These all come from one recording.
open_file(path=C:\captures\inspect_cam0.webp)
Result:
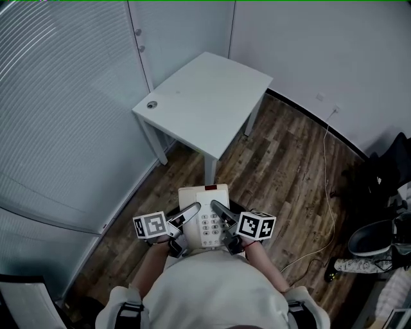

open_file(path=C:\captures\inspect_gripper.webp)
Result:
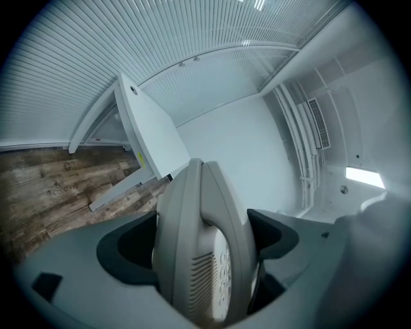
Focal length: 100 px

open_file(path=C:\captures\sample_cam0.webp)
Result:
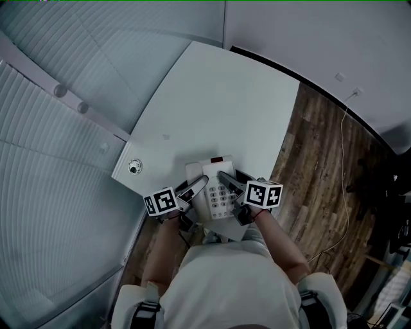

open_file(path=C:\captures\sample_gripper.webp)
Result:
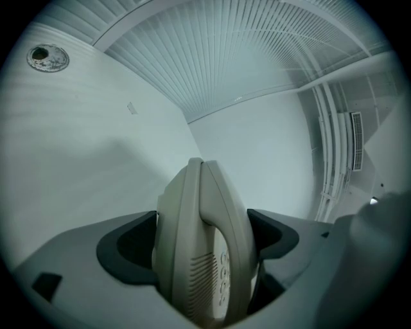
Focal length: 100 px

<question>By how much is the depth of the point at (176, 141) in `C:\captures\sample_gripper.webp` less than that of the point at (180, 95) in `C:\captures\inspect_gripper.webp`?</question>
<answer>0.464 m</answer>
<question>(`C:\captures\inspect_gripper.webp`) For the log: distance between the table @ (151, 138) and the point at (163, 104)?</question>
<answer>0.632 m</answer>
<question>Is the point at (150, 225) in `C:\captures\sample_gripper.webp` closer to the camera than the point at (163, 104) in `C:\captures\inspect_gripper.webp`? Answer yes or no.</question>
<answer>yes</answer>
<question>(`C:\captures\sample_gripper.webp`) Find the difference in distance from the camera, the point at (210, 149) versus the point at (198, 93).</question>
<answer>0.655 m</answer>
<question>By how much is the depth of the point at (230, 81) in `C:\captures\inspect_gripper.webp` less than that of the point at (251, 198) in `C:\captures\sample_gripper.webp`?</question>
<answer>0.456 m</answer>
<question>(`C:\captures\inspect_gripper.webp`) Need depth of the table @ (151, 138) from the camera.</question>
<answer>0.414 m</answer>
